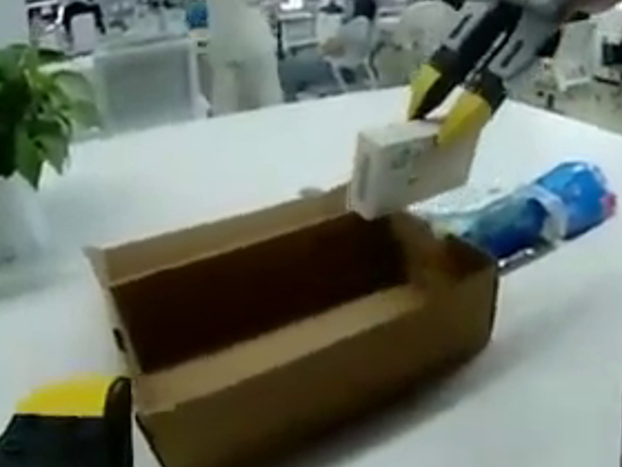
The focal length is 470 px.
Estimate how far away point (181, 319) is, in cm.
37.8
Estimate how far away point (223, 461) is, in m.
0.266
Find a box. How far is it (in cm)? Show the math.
Pixel: (405, 165)
Endpoints: (413, 123), (413, 203)
Apparent size = 203 - 123 = 80 px
Real size ~ 6.1 cm
Depth = focal length * real size / apparent size = 470 * 6.1 / 80 = 35.8 cm
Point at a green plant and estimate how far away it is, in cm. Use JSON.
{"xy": [5, 130], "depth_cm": 44.3}
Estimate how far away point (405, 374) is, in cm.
34.1
